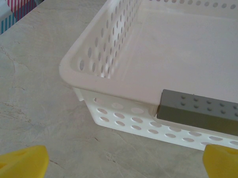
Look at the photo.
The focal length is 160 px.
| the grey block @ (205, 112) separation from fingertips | 0.05 metres |
